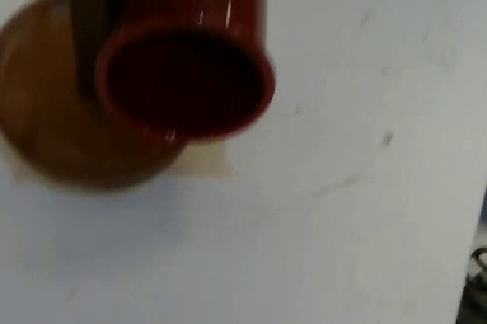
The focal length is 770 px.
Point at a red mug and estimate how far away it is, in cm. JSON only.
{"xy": [185, 73], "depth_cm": 46.3}
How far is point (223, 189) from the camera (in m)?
0.499
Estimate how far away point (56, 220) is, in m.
0.488
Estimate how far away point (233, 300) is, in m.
0.469
